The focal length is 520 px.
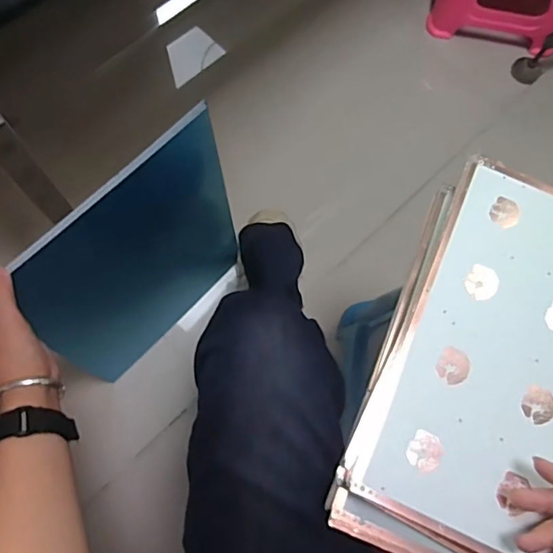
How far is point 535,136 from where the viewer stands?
3.474 feet

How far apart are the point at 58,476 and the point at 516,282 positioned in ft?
1.31

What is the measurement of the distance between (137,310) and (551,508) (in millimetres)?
641

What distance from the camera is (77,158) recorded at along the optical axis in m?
1.00

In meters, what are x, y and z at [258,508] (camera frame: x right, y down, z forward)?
(-0.014, 0.185, 0.426)

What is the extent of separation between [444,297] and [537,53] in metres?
0.85

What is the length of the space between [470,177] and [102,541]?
725 millimetres

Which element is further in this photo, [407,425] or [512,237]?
[512,237]

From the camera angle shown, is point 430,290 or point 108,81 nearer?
point 430,290

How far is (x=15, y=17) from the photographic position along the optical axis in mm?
1014

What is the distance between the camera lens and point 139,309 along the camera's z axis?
84.3 centimetres

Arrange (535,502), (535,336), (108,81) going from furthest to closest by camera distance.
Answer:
(108,81), (535,336), (535,502)

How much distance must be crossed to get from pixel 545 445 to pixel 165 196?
53.1cm

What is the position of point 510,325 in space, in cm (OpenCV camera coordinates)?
(18.6, 3.9, 41.7)

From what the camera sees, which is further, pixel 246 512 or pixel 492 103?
pixel 492 103

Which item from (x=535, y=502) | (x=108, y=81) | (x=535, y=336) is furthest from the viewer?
(x=108, y=81)

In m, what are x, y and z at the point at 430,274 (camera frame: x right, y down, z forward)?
(0.126, -0.002, 0.427)

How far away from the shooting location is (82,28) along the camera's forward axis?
109.0 centimetres

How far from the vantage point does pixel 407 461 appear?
1.248 ft

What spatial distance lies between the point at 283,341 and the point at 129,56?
2.586 ft

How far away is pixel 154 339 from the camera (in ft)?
2.90

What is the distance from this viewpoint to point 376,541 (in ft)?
1.30

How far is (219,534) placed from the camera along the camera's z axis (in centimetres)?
44.7
